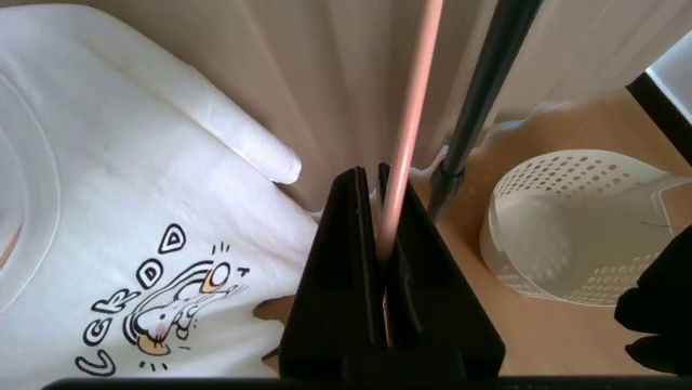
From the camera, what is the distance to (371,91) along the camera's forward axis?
717mm

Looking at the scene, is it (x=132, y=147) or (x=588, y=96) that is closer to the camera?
(x=132, y=147)

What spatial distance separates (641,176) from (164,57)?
1052 millimetres

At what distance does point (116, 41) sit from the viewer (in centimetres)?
25.2

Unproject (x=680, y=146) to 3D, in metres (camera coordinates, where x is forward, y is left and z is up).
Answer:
(1.159, -1.128, 0.159)

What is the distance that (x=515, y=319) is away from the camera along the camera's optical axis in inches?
41.69

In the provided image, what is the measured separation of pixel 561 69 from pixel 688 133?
0.555m

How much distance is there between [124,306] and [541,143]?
4.336 feet

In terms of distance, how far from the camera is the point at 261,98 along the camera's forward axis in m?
0.592

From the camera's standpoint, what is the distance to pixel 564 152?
0.884 metres

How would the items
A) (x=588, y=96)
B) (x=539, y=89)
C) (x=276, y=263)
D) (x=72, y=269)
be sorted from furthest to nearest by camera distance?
1. (x=588, y=96)
2. (x=539, y=89)
3. (x=276, y=263)
4. (x=72, y=269)

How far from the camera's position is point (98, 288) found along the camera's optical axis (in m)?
0.300

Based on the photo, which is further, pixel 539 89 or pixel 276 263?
pixel 539 89

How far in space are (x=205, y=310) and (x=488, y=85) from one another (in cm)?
49.6

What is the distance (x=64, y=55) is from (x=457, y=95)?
2.510ft

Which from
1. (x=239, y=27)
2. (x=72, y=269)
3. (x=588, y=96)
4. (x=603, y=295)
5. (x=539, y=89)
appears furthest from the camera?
(x=588, y=96)

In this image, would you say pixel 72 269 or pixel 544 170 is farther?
pixel 544 170

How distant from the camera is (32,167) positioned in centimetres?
23.0

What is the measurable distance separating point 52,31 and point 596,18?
957mm

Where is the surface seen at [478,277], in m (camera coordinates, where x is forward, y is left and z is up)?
(1.109, -0.434, -0.262)

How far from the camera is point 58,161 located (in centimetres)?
24.3

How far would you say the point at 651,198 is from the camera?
852mm

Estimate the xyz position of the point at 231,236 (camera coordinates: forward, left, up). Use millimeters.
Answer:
(466, 144, -55)
